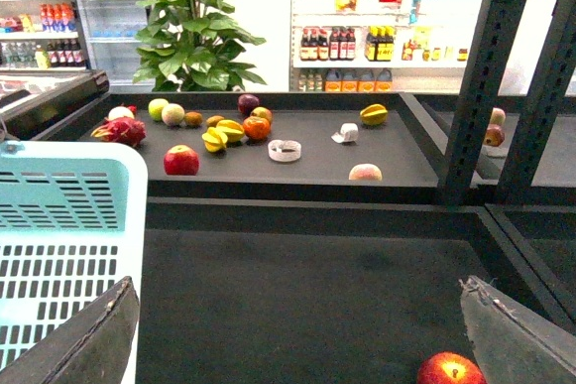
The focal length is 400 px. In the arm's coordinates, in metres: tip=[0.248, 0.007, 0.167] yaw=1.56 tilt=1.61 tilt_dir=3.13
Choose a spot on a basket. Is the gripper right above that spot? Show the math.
Basket: pixel (44, 217)
Spot straight below the gripper: below the picture
Offset right in the picture ≈ -0.255 m
Offset up in the picture ≈ 0.299 m
Picture right, in the arm's axes = (cos(yaw), sin(yaw)) = (cos(1.56), sin(1.56)) = (0.011, 1.000)
Picture up, in the arm's axes = (-sin(yaw), cos(yaw)) = (-1.000, 0.011)
Move = offset right × picture right + offset up × picture up = -0.255 × (0.011, 1.000) + 0.299 × (-1.000, 0.011) = (-0.302, -0.252) m
Target = tip + move = (0.248, 0.007) + (-0.302, -0.252) = (-0.054, -0.245) m
Length of the move = √((-0.302)² + (-0.252)²) = 0.393 m
Lined up (within 0.02 m)? 0.393 ≥ 0.02, so no
